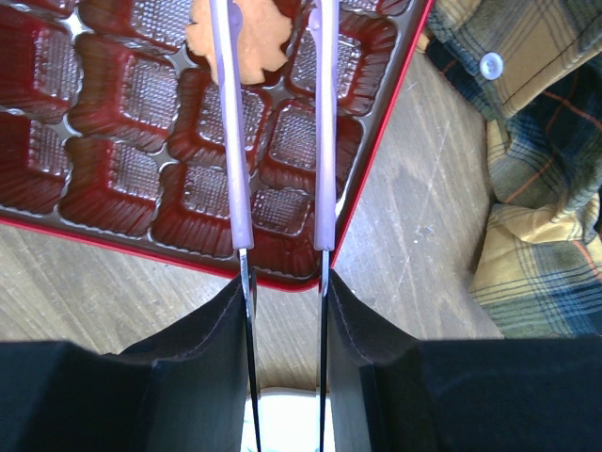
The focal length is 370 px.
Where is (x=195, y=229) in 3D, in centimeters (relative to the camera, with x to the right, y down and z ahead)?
(-6.0, 0.1, 20.5)

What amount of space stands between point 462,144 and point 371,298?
0.394 ft

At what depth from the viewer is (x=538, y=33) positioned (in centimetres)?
14.8

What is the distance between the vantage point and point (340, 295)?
0.111m

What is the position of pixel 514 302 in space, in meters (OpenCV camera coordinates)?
(0.128, 0.045, 0.222)

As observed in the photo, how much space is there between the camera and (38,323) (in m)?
0.244

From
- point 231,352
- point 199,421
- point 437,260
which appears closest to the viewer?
point 199,421

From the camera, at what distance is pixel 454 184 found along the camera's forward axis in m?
0.241

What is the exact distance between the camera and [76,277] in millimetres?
236

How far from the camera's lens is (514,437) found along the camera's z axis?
0.094ft

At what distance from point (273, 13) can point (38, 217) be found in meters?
0.141

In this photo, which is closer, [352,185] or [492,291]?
[352,185]

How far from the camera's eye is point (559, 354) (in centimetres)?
3.3

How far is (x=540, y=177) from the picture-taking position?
0.212m

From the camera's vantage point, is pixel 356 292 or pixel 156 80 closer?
pixel 156 80

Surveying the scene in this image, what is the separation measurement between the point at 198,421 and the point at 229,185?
0.068 m

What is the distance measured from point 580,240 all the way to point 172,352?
0.216 metres

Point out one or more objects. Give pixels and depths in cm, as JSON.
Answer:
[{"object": "plaid cloth", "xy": [536, 169], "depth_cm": 21.4}]
